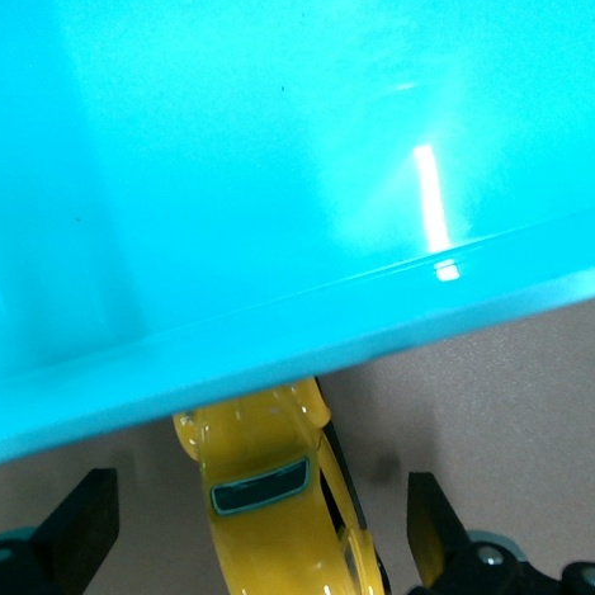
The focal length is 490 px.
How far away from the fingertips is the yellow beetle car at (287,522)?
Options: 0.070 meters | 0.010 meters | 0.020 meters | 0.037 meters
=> 0.037 meters
